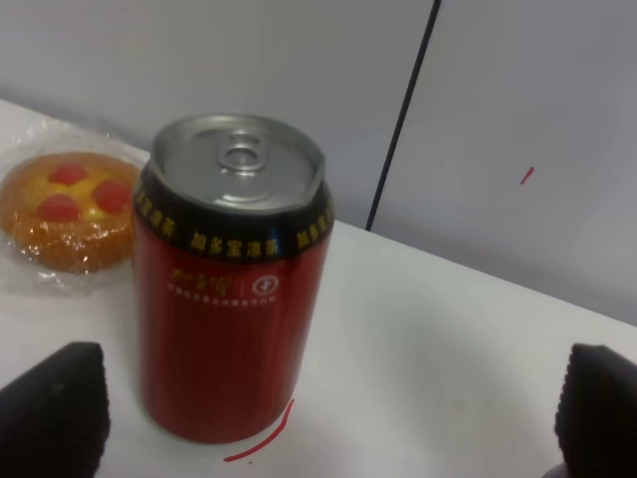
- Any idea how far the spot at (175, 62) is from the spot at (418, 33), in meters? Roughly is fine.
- 0.14 m
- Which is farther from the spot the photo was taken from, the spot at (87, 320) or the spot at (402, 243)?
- the spot at (402, 243)
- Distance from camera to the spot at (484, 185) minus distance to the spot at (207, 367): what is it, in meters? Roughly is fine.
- 0.14 m
